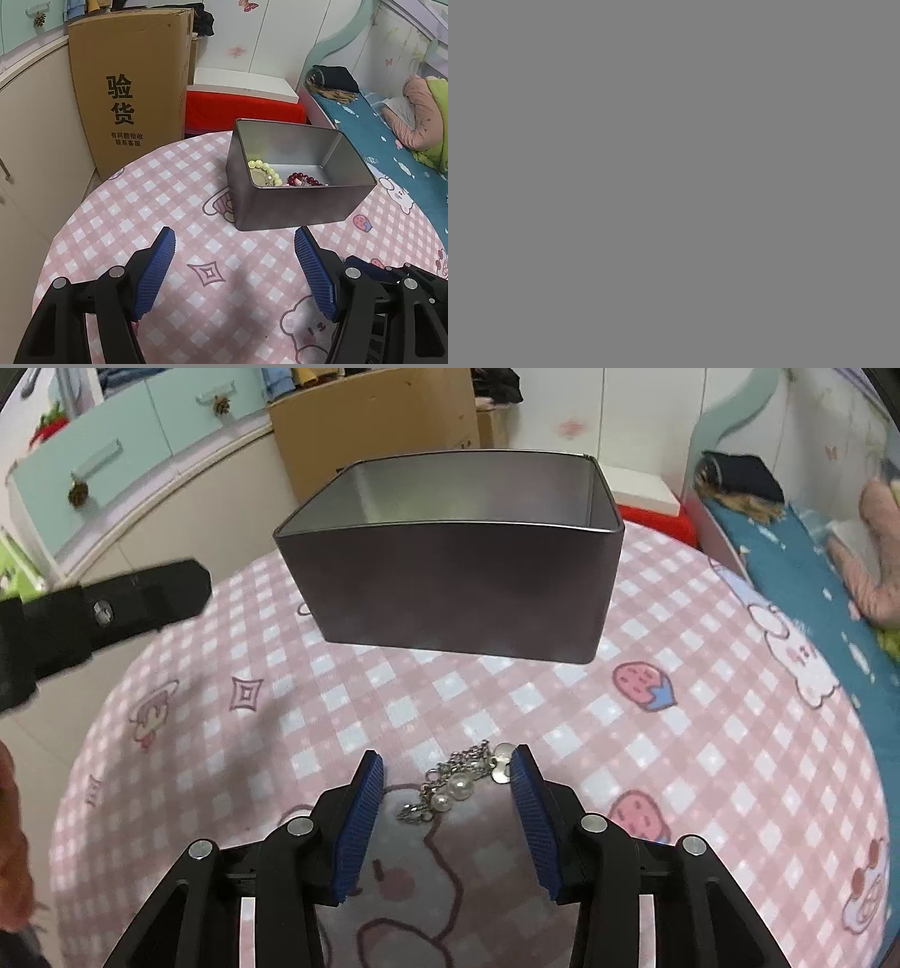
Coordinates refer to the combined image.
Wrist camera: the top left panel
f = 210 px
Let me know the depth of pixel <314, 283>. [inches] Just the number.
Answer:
3.3
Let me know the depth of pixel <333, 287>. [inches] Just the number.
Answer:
2.7
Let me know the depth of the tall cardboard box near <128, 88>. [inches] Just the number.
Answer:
27.2
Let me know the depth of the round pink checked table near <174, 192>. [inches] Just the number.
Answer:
9.1
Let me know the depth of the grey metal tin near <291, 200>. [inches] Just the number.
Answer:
7.0
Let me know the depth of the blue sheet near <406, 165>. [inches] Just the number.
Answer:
35.0
